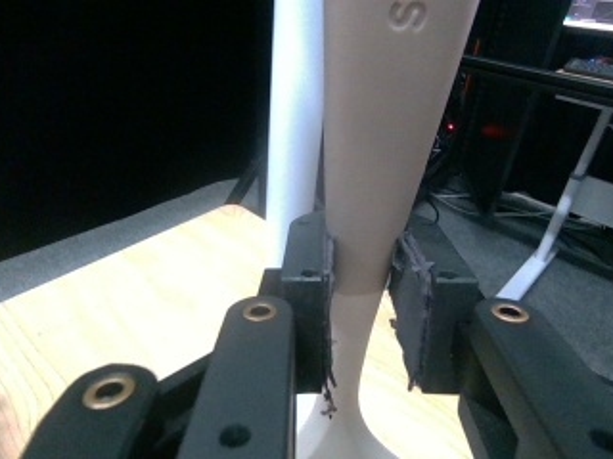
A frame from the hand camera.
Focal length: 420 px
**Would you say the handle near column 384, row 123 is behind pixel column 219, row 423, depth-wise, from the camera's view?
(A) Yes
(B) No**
A

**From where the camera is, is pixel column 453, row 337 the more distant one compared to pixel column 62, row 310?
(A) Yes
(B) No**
B

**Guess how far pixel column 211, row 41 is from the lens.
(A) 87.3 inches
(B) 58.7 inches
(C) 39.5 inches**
B

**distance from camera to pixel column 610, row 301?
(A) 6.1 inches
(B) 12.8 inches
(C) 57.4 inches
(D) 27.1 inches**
C

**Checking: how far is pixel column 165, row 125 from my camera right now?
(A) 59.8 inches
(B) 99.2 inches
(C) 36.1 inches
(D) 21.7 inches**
A

